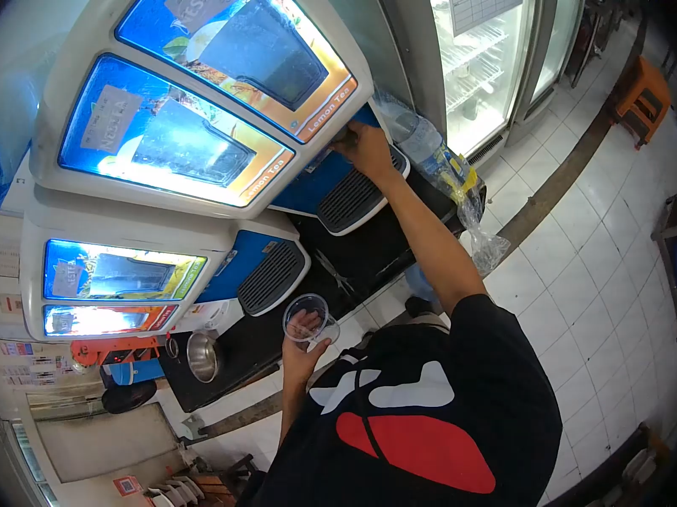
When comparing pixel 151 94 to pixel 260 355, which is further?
pixel 260 355

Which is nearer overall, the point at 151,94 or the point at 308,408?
the point at 151,94

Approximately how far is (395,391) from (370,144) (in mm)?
381

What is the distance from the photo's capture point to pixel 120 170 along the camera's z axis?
17.0 centimetres

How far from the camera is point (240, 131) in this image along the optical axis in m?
0.233

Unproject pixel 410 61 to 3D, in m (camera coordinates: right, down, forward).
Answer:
(0.146, -0.374, 0.396)

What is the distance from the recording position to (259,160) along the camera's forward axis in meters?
0.289

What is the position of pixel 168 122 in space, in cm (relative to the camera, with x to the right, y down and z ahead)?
(-14.6, -11.4, 17.0)

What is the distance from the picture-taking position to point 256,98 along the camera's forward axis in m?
0.212

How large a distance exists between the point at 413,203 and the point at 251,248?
0.441 metres

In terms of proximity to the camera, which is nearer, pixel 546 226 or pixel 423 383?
pixel 423 383

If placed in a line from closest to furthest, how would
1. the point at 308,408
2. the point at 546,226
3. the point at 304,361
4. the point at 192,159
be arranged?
the point at 192,159 → the point at 308,408 → the point at 304,361 → the point at 546,226

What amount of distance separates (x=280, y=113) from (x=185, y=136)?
0.105 metres

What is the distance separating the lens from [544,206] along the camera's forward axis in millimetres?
1153

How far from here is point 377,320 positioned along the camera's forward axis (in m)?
1.428

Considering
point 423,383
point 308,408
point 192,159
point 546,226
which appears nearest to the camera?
point 192,159

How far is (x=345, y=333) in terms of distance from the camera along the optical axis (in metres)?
1.442

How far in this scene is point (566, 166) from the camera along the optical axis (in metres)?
1.083

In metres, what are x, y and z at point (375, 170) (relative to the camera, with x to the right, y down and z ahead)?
(0.060, -0.133, 0.405)

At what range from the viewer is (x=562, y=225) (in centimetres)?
109.2

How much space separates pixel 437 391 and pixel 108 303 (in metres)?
0.469

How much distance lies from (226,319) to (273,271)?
323 millimetres

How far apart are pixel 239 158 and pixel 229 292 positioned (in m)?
0.569
